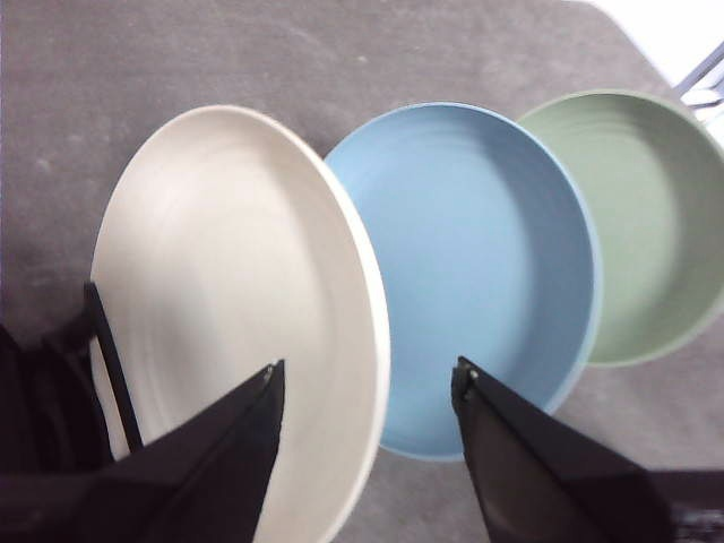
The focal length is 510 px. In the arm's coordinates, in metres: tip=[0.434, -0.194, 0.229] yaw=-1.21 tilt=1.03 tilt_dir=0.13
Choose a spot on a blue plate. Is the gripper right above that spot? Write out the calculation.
Blue plate: at (476, 220)
Going straight down, the gripper lands at: (295, 460)
Gap right in the picture ≈ 0.095 m
Gap up in the picture ≈ 0.147 m
Picture right, in the arm's axes = (cos(yaw), sin(yaw)) = (cos(-1.21), sin(-1.21)) = (0.353, -0.936)
Picture up, in the arm's axes = (-sin(yaw), cos(yaw)) = (0.936, 0.353)
Move = gap right × picture right + gap up × picture up = 0.095 × (0.353, -0.936) + 0.147 × (0.936, 0.353) = (0.171, -0.037) m
Goal = tip + move = (0.434, -0.194) + (0.171, -0.037) = (0.605, -0.231) m
Length of the move = √(0.171² + (-0.037)²) = 0.175 m
Lined up (within 0.02 m)? 0.175 ≥ 0.02, so no
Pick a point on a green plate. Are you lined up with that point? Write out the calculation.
Green plate: at (645, 163)
Going straight down, the gripper lands at: (295, 460)
Gap right in the picture ≈ 0.229 m
Gap up in the picture ≈ 0.224 m
Picture right, in the arm's axes = (cos(yaw), sin(yaw)) = (cos(-1.21), sin(-1.21)) = (0.353, -0.936)
Picture up, in the arm's axes = (-sin(yaw), cos(yaw)) = (0.936, 0.353)
Move = gap right × picture right + gap up × picture up = 0.229 × (0.353, -0.936) + 0.224 × (0.936, 0.353) = (0.291, -0.135) m
Goal = tip + move = (0.434, -0.194) + (0.291, -0.135) = (0.725, -0.329) m
Length of the move = √(0.291² + (-0.135)²) = 0.321 m
Lined up (within 0.02 m)? 0.321 ≥ 0.02, so no
